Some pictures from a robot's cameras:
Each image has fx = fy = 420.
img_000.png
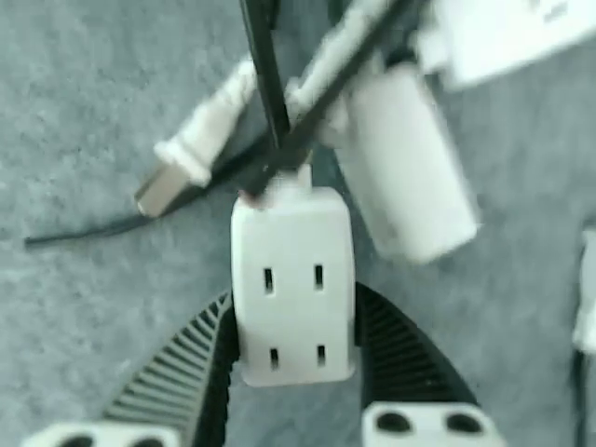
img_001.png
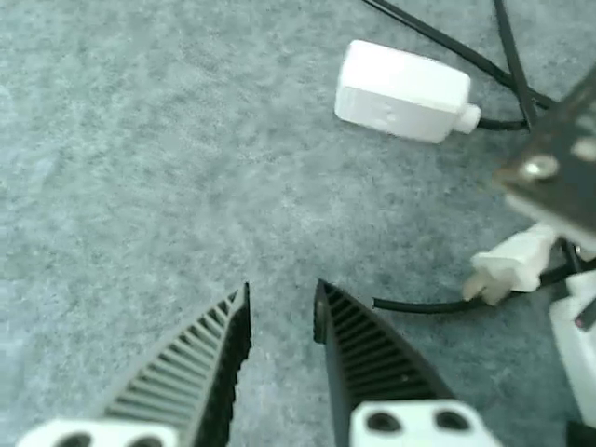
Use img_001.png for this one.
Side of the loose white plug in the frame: right.
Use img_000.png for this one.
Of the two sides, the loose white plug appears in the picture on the left.
